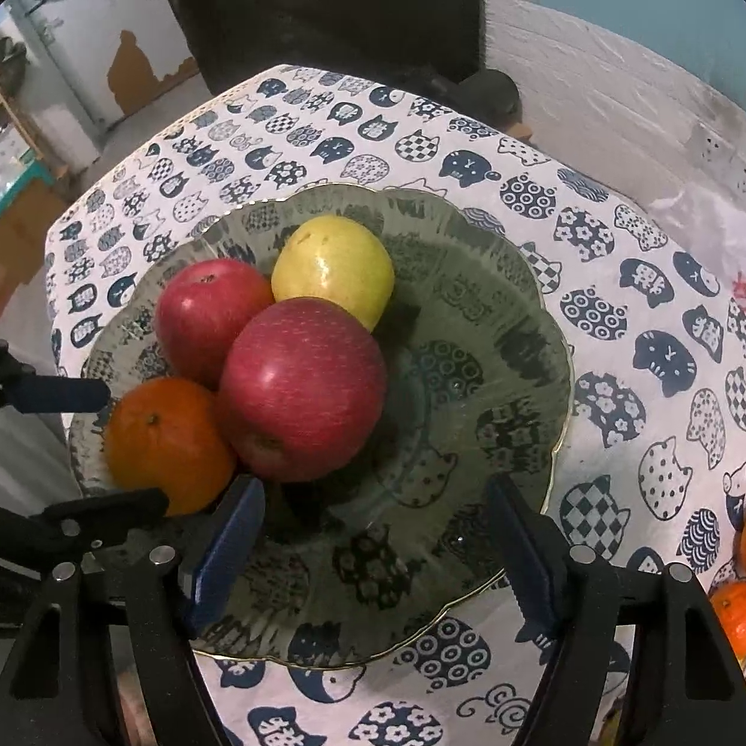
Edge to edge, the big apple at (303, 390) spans 7.1 cm.
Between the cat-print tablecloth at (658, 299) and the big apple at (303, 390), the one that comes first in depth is the big apple.
